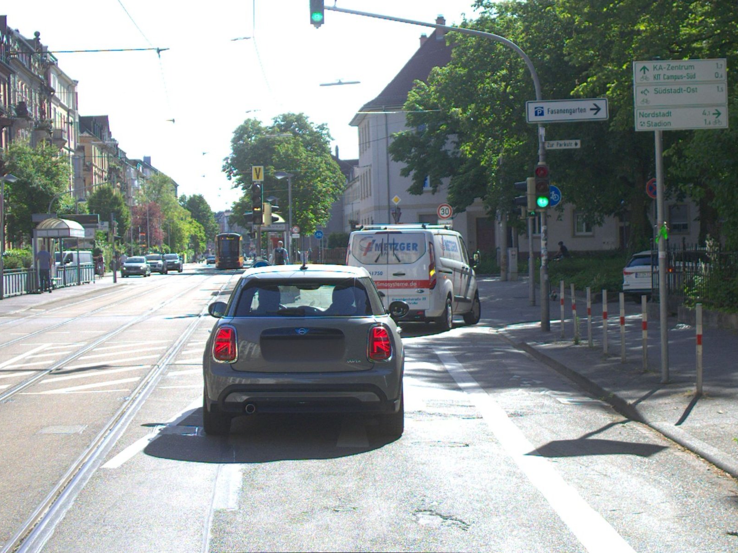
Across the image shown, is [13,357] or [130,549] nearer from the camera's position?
[130,549]

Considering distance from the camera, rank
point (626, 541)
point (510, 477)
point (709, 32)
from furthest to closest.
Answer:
point (709, 32) → point (510, 477) → point (626, 541)

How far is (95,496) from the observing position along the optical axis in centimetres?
956

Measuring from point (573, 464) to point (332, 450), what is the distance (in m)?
1.83

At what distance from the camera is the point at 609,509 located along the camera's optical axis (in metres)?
9.51

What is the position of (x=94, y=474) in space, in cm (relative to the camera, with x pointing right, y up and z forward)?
(-183, -131, 1047)

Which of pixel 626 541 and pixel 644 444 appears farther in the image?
pixel 644 444

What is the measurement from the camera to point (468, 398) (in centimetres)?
1636

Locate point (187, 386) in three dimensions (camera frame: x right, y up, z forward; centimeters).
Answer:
(-199, -120, 1728)

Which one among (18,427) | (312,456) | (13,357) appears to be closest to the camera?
(312,456)

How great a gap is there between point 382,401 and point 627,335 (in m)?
12.8

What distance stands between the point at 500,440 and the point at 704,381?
4710 millimetres

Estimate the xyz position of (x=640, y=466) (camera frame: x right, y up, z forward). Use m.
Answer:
(1.96, -1.37, 11.49)

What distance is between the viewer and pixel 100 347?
2433cm

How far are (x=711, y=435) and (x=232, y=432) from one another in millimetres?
4041

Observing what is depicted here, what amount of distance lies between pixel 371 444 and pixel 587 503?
10.3 feet

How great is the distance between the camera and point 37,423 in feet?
44.6

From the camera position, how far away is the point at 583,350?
22.2 metres

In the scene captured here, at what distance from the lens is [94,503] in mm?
9271

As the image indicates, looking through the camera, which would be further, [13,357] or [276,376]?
[13,357]

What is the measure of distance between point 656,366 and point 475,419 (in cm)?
505

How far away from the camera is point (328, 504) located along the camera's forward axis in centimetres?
936

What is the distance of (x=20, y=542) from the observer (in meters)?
8.16
